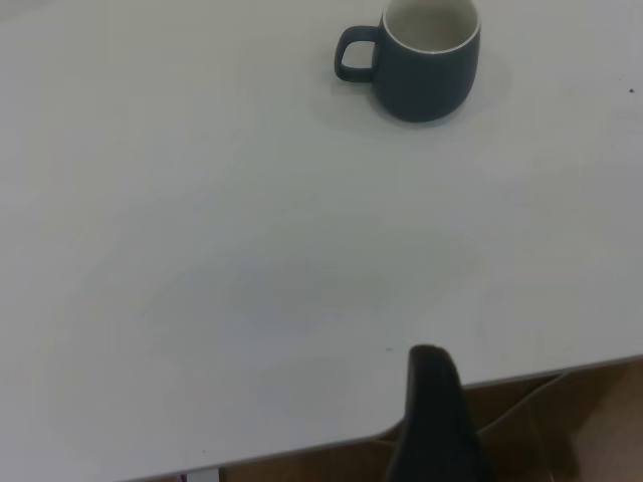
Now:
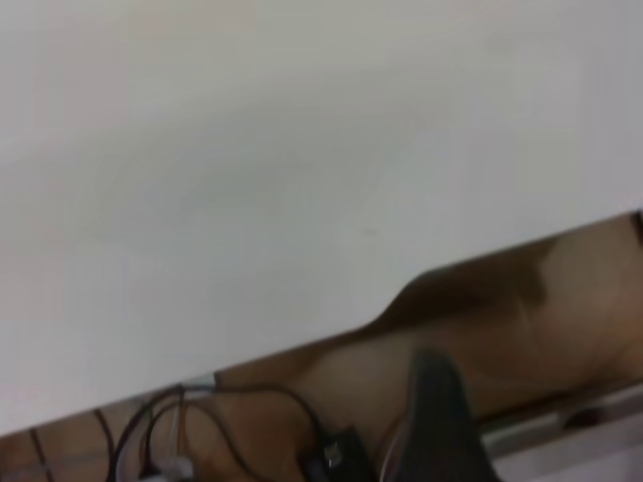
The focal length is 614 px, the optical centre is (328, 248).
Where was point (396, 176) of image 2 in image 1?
[417, 294]
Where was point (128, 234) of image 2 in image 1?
[163, 322]
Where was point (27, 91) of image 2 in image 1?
[100, 192]
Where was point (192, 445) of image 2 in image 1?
out of view
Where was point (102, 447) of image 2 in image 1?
out of view
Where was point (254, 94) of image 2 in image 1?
[295, 212]
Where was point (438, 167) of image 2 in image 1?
[457, 290]
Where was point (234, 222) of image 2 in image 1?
[262, 321]
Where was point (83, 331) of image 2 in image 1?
[105, 409]
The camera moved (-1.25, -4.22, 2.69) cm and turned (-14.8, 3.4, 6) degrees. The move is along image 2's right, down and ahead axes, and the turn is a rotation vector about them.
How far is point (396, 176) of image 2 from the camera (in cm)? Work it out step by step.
Match in image 1: (417, 294)
Lens distortion: small
With the camera's turn undone = (417, 294) rotated by (14.8, -3.4, -6) degrees = (377, 127)
Parallax in y = 127 - 176 = -49 px
Pixels from centre = 127 - 248 = -121 px
Depth = (focal length * move down - pixels from centre * move ahead) / parallax = (614 * (-4.22) - (-121) * 2.69) / (-49) = (-2591.08 - (-325.49)) / (-49) = -2265.59 / (-49) = 46.2 cm
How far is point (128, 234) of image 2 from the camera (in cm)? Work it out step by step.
Match in image 1: (163, 322)
Lens distortion: small
With the camera's turn undone = (163, 322) rotated by (14.8, -3.4, -6) degrees = (124, 182)
Parallax in y = 182 - 234 = -52 px
Pixels from centre = 182 - 248 = -66 px
Depth = (focal length * move down - pixels from centre * move ahead) / parallax = (614 * (-4.22) - (-66) * 2.69) / (-52) = (-2591.08 - (-177.54)) / (-52) = -2413.54 / (-52) = 46.4 cm
